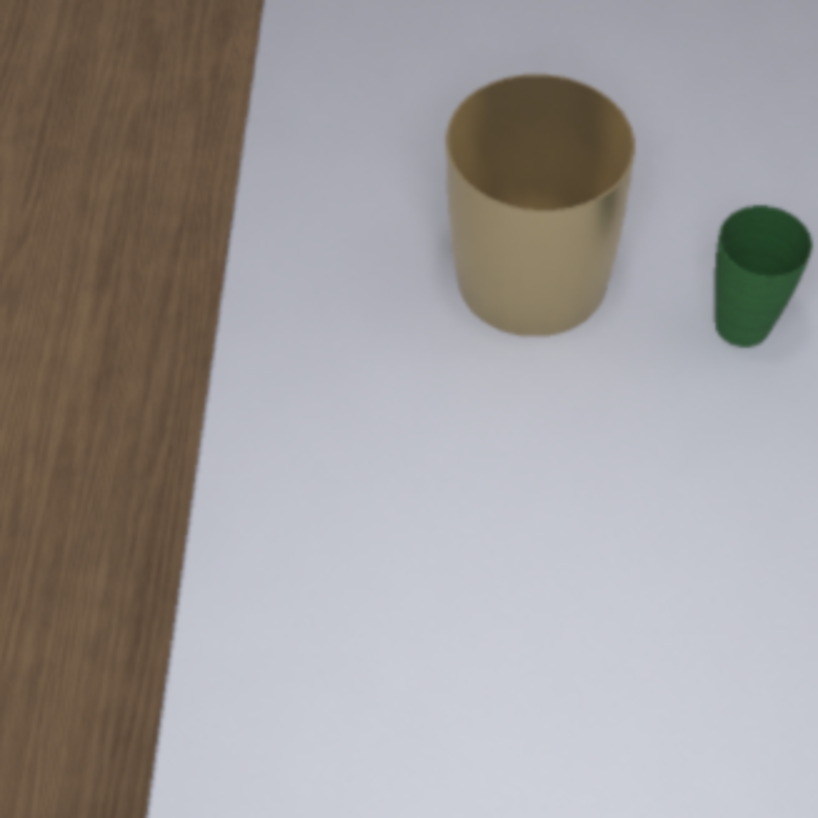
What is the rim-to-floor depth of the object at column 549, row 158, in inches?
5 in
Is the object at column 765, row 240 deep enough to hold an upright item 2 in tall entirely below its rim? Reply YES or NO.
YES
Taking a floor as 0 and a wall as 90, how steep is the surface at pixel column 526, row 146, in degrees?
88 degrees
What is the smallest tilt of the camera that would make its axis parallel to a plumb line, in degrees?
35 degrees
